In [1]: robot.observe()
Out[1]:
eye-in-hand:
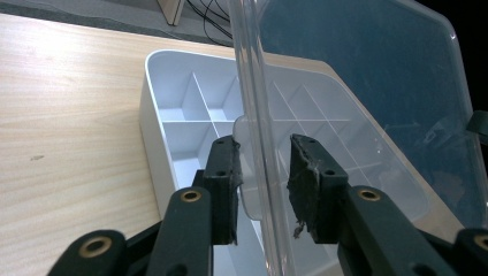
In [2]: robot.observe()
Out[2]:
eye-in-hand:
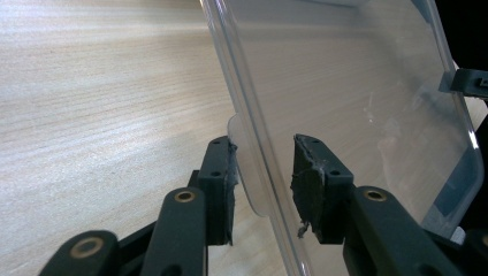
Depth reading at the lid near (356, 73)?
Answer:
~24 cm
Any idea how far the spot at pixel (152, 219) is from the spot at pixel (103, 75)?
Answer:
~7 cm
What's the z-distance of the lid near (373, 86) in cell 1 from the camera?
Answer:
~20 cm
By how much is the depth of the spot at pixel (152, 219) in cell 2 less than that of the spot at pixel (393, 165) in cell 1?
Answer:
10 cm
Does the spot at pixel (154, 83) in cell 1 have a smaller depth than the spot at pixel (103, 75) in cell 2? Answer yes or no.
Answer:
no
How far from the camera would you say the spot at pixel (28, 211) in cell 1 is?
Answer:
~19 cm
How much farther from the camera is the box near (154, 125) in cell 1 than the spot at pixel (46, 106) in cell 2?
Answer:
11 cm
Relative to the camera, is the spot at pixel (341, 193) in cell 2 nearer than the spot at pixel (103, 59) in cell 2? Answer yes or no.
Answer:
yes
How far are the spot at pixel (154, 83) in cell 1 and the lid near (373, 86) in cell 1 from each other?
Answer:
~21 cm
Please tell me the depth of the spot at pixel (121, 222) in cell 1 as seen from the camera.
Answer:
~21 cm
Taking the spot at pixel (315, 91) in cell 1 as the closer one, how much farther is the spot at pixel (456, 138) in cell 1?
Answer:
~9 cm
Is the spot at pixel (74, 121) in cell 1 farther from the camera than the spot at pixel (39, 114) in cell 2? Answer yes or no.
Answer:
yes
